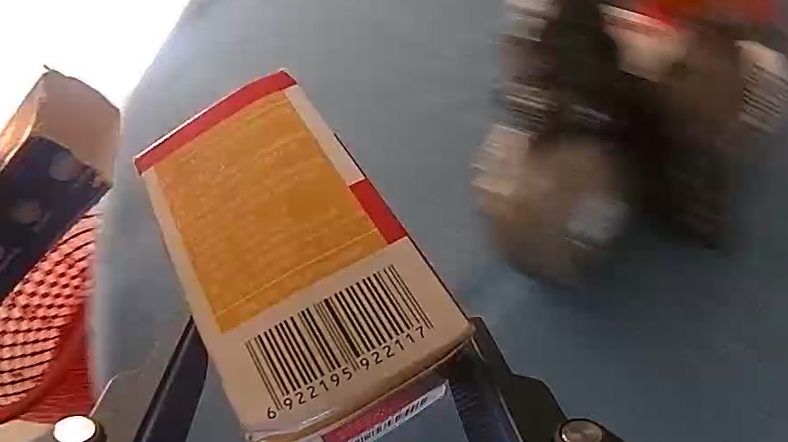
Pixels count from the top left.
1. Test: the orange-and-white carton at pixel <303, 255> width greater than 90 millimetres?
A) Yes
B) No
B) No
